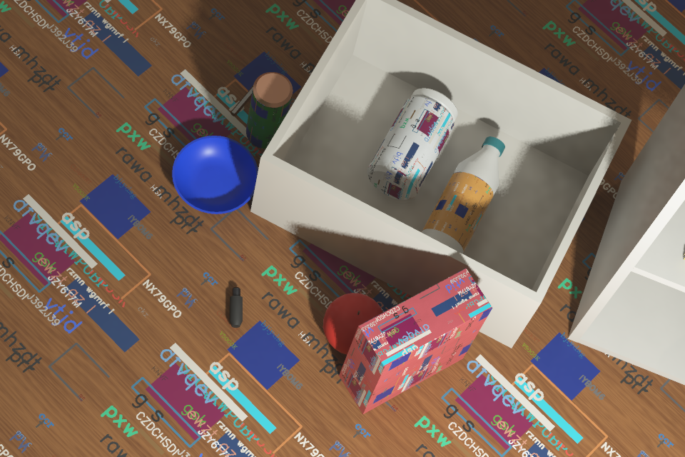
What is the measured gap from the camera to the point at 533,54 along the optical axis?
2.477m

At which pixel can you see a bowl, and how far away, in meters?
[215, 174], 2.333 meters

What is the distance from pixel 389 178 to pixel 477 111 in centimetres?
18.9

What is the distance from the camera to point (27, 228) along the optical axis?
2.272 m

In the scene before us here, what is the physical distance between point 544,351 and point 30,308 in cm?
68.7

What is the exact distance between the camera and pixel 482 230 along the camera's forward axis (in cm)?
235.2

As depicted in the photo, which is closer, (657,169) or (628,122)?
(657,169)

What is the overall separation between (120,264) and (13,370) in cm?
20.1

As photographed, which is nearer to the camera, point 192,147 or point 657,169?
point 657,169

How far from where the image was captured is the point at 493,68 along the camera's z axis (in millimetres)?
2292

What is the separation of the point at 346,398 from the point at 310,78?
1.381 feet

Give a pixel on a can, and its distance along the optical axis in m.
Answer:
[267, 108], 2.246 m

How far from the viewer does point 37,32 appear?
7.839 ft

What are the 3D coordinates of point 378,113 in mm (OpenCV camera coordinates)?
(51, -163, 2404)

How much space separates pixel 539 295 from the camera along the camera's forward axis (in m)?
2.140

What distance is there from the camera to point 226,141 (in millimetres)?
2331

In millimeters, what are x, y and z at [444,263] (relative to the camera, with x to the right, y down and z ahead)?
(131, 44, 2169)

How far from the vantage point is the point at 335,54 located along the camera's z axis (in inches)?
88.99

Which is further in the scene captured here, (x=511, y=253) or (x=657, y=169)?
(x=511, y=253)
